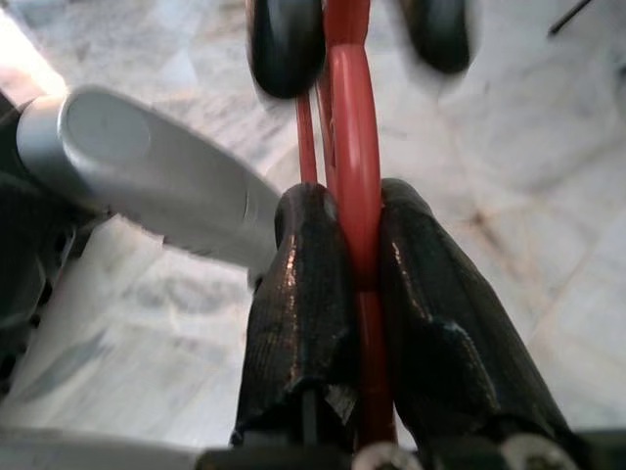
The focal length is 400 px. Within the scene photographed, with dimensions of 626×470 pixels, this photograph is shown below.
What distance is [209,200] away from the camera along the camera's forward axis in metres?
0.296

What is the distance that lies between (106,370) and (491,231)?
877 mm

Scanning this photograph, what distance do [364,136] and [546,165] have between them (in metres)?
0.944

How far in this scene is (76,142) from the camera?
9.32 inches

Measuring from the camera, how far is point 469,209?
84.7cm

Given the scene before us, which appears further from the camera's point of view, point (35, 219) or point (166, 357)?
point (166, 357)

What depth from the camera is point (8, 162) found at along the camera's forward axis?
0.768 ft

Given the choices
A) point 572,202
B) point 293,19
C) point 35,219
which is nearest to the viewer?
point 293,19

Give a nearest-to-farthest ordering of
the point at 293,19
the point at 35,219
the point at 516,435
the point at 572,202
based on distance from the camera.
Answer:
the point at 516,435
the point at 293,19
the point at 35,219
the point at 572,202

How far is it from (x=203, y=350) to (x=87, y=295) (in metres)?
0.332

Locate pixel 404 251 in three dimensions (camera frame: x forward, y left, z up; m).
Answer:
(0.065, -0.015, -0.003)

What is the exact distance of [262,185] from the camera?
0.347m

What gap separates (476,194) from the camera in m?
0.859

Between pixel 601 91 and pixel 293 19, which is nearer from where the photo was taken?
pixel 293 19

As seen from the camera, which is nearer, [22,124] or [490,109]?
[22,124]

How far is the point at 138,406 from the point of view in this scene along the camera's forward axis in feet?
2.682

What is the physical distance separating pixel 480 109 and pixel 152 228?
89.8cm

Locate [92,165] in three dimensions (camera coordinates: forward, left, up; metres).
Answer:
(0.241, 0.136, 0.040)

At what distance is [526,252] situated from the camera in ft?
2.675

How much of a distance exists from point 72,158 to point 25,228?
4.9 centimetres

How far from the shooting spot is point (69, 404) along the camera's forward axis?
841 millimetres

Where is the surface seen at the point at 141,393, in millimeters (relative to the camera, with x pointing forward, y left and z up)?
(826, 363, -340)

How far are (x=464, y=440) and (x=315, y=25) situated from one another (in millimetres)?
83
